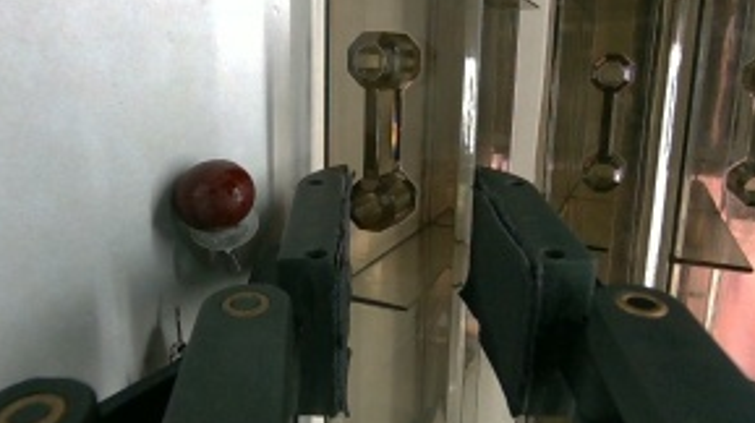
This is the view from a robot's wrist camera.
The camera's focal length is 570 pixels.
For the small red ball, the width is 0.011m.
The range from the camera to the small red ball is 0.079m.
